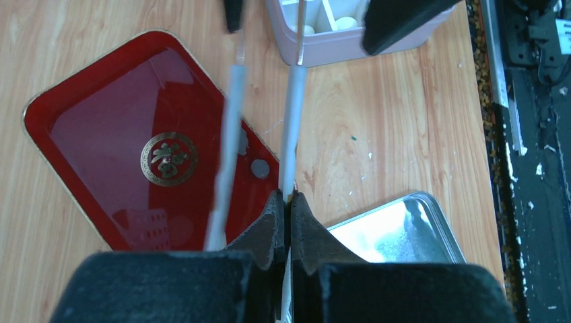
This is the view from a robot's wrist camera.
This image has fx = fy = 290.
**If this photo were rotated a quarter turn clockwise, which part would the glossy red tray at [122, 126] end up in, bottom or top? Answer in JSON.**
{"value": "top"}

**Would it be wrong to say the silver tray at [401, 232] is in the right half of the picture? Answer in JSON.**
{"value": "no"}

